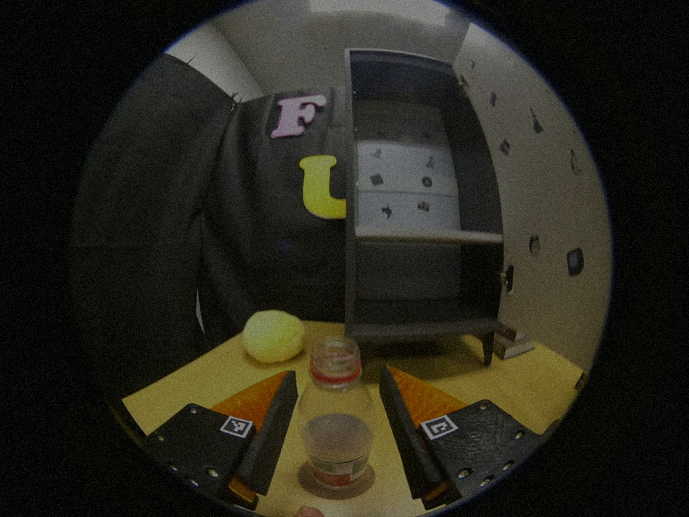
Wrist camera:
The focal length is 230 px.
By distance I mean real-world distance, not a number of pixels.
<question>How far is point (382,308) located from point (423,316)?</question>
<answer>12.1 cm</answer>
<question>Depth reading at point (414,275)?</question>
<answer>70.6 cm</answer>
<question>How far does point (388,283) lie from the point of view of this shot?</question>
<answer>71.2 cm</answer>
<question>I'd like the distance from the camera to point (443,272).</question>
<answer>69.9 cm</answer>
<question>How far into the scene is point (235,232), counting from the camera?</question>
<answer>93.5 cm</answer>
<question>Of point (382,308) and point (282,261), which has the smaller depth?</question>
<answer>Point (382,308)</answer>
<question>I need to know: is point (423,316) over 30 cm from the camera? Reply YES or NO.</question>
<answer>YES</answer>
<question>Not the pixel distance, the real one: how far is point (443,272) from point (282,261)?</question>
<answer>62.7 cm</answer>
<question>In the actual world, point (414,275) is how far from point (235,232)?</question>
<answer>77.5 cm</answer>
